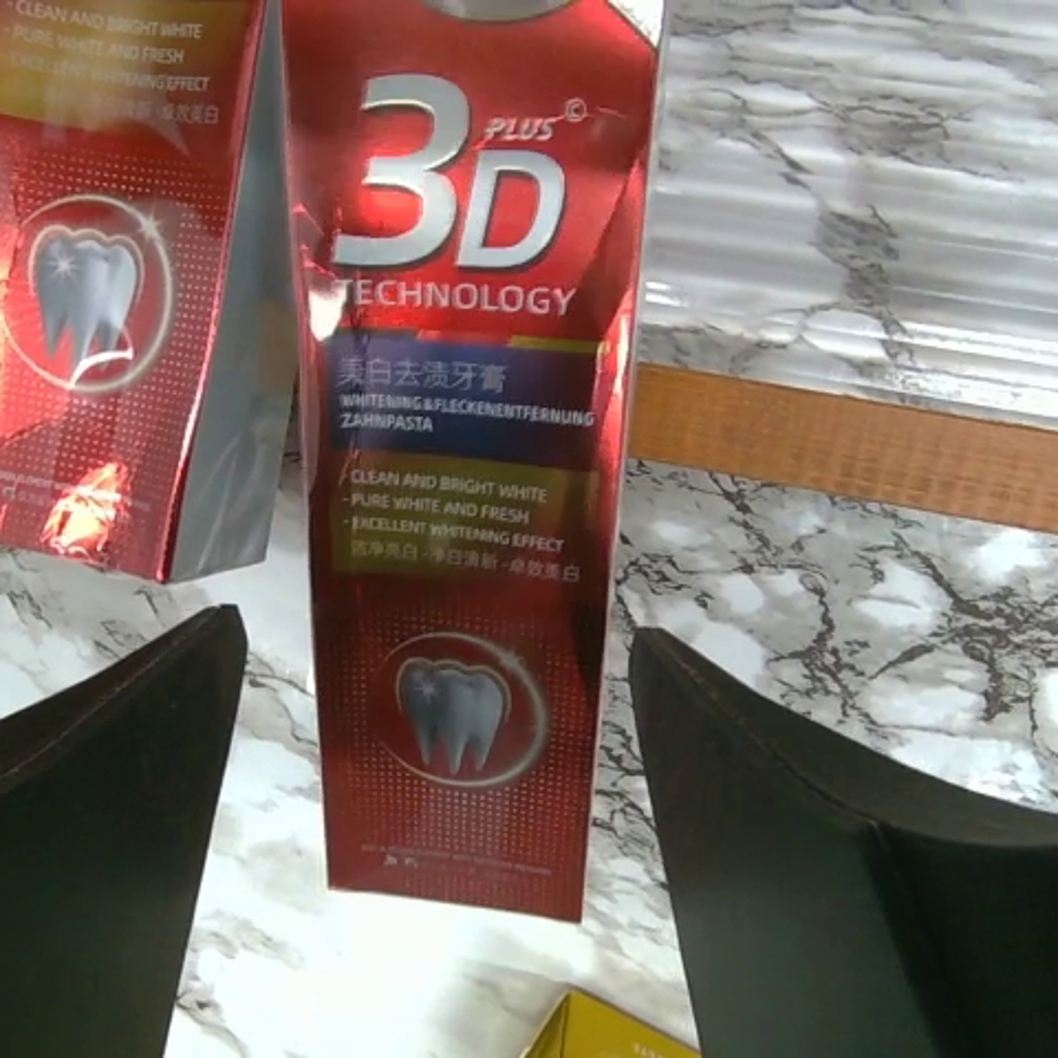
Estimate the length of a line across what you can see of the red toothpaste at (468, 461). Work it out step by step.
True size ~ 5.3 cm
Endpoints: (307, 461), (622, 461)
Size in pixels = 622 - 307 = 315 px
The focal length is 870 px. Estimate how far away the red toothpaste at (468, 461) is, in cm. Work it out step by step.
Distance = focal length * true size / size in pixels = 870 * 5.3 / 315 = 14.6 cm
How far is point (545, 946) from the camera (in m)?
0.225
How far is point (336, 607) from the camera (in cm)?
15.5
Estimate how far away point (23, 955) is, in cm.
8.2
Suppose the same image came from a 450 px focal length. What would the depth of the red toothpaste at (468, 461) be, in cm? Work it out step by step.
Distance = focal length * true size / size in pixels = 450 * 5.3 / 315 = 7.6 cm
